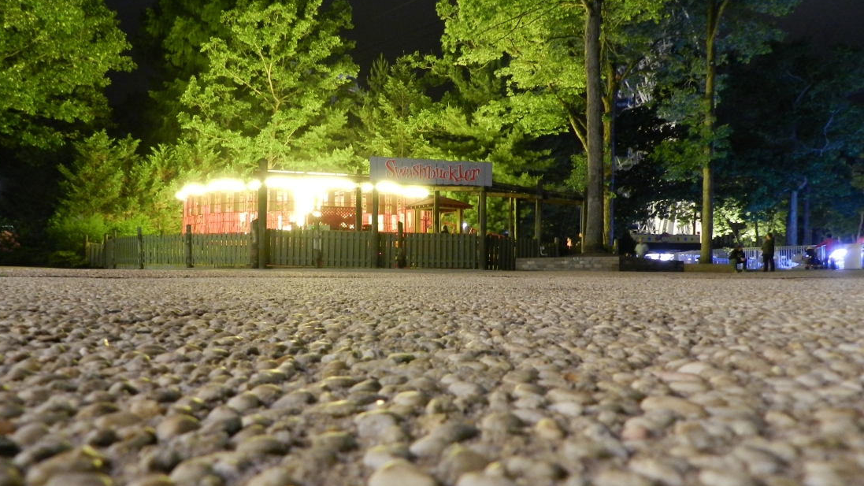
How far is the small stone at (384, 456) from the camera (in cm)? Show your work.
Edges: (363, 462), (406, 446)
Real span ≈ 9.0 cm
Span in pixels = √((406 - 363)² + (462 - 446)²) = 46 px
Focal length ≈ 630 px
Depth = focal length · real span / span in pixels = 630 · 9.0 / 46 = 123.3 cm
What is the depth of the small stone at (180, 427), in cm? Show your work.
Edges: (156, 435), (197, 419)
Real span ≈ 9.8 cm
Span in pixels = √((197 - 156)² + (435 - 419)²) = 44 px
Depth = focal length · real span / span in pixels = 630 · 9.8 / 44 = 140.3 cm
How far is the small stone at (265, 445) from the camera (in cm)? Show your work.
Edges: (236, 451), (286, 443)
Real span ≈ 10.0 cm
Span in pixels = √((286 - 236)² + (451 - 443)²) = 51 px
Depth = focal length · real span / span in pixels = 630 · 10.0 / 51 = 123.5 cm
